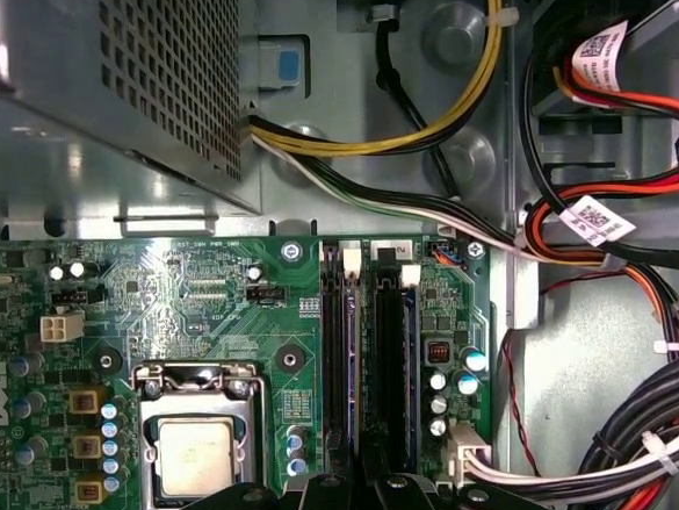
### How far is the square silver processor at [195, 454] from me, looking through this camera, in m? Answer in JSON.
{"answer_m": 0.177}

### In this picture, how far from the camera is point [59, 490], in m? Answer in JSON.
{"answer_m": 0.182}

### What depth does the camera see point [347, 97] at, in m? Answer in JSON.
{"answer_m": 0.193}

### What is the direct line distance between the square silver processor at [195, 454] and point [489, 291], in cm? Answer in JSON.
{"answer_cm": 13.3}

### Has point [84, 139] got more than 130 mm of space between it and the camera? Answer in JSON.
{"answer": false}

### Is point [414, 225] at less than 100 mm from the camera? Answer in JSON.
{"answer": false}

